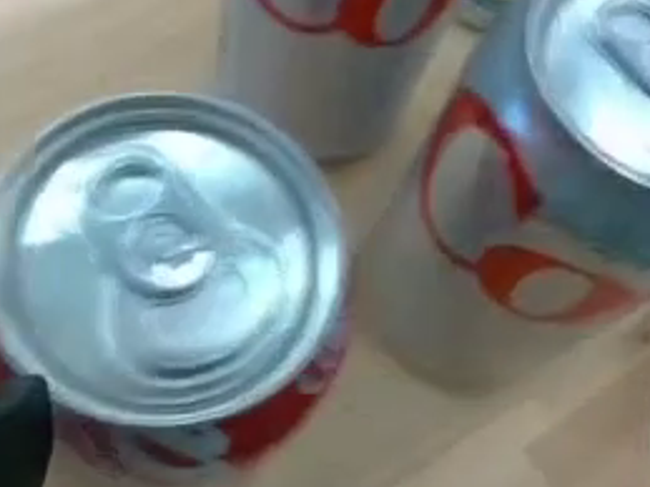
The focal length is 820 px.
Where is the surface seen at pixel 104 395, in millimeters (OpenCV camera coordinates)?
(-33, 22, 117)

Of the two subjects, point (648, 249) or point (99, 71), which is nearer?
point (648, 249)

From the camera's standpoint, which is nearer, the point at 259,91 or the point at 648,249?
the point at 648,249

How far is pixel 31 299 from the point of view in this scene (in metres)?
0.121

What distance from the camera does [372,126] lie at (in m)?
0.251

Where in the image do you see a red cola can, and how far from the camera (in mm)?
(156, 289), 123 mm

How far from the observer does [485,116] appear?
15.6 cm

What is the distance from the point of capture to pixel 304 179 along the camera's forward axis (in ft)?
0.441

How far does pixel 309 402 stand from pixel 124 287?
35 mm

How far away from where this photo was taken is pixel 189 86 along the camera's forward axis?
0.894ft

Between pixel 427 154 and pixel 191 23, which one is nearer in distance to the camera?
pixel 427 154

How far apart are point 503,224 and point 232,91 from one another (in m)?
0.120

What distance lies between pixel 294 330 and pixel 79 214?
1.53 inches

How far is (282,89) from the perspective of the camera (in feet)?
0.756

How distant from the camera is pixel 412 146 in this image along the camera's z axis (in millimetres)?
277

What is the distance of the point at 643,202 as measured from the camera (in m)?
0.142

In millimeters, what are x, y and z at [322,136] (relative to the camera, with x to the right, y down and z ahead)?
(-1, -32, 250)
